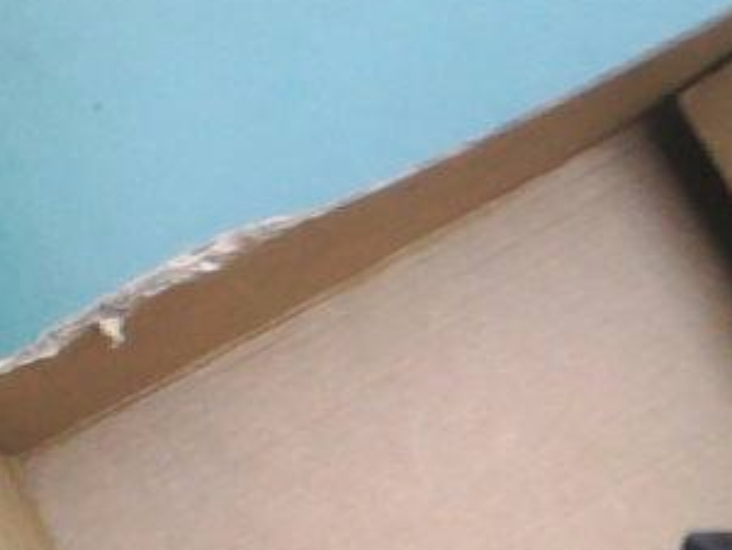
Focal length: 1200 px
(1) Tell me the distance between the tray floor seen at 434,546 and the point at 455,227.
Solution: approx. 83 mm
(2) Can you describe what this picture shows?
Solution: It shows the inside of a brown cardboard box or tray with a torn, ragged edge, set against a light blue surface.
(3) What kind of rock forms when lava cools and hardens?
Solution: Igneous rock
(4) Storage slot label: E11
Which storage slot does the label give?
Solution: The label gives storage slot E11.
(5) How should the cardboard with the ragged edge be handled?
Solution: Gently, avoiding the torn part.
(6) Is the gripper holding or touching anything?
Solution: It doesn't appear to be holding anything.
